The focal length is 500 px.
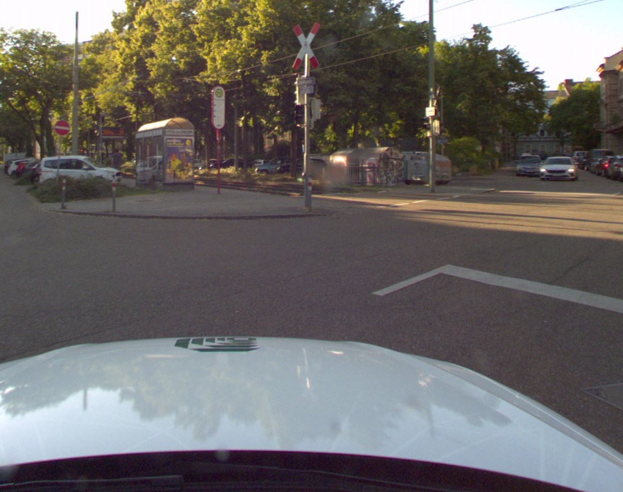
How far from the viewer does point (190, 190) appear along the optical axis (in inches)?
761

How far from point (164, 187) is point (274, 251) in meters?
12.9

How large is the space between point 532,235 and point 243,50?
1954cm

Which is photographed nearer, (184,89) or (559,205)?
(559,205)

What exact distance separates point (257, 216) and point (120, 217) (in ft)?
10.9

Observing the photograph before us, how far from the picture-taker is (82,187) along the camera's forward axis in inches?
661

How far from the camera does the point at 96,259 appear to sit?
6.90 metres

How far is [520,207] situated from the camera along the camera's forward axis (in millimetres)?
14982

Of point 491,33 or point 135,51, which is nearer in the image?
point 135,51

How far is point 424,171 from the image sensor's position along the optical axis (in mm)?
25787

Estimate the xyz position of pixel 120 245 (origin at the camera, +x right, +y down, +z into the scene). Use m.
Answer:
(-3.21, 0.04, 8.00)

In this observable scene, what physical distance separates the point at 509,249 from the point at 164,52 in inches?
1336

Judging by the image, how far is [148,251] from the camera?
7463 mm

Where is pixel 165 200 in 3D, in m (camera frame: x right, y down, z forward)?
(-4.86, -1.39, 15.87)

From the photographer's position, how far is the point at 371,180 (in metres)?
23.5

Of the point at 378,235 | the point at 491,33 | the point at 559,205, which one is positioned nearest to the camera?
the point at 378,235

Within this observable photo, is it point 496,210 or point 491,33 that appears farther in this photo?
point 491,33

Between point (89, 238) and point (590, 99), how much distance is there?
92.2 meters

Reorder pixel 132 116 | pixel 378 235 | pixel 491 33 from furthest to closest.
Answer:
pixel 132 116 > pixel 491 33 > pixel 378 235

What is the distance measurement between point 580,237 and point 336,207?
6.01 meters

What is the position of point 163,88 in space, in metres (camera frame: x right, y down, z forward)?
(-11.39, -11.66, 35.39)

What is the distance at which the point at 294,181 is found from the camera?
29306 millimetres

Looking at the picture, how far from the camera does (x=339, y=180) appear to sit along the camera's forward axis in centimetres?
2477
